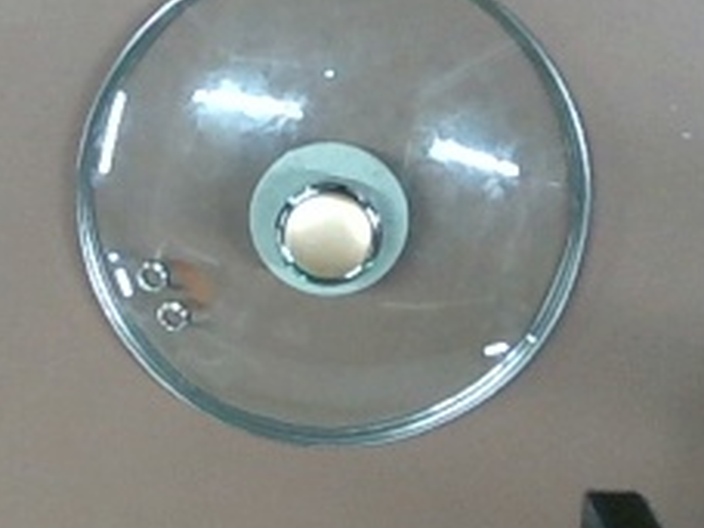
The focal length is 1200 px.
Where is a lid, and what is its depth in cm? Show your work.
Position in the image: (335, 180)
Opposite edges: (81, 194), (588, 194)
Apparent span = 588 - 81 = 507 px
Real span ≈ 23.9 cm
Depth = focal length * real span / apparent span = 1200 * 23.9 / 507 = 56.6 cm
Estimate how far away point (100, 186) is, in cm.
56.9
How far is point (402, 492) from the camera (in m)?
0.589
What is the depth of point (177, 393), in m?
0.582
